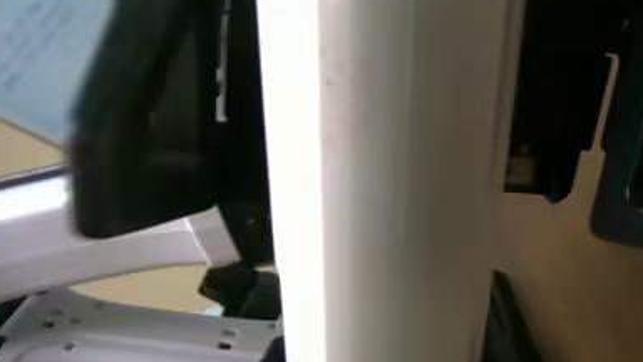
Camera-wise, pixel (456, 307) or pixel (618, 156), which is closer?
Pixel (456, 307)
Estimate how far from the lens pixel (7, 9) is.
126.2 cm
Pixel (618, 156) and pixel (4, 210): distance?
28.8 cm
